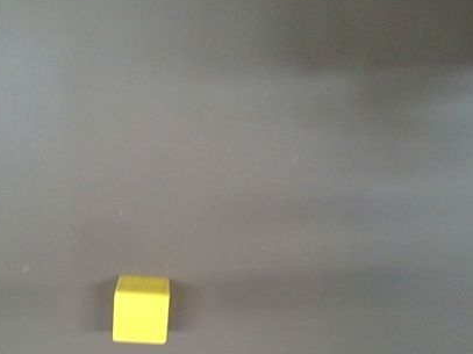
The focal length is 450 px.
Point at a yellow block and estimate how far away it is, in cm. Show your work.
Position in the image: (141, 296)
Edges: (139, 343), (142, 277)
Apparent size = sqrt((142 - 139)^2 + (343 - 277)^2) = 66 px
True size ≈ 6.3 cm
Distance from the camera = focal length * true size / apparent size = 450 * 6.3 / 66 = 43.0 cm
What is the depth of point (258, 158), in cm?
42.4
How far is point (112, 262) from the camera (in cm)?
44.7
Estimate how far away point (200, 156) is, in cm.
42.2
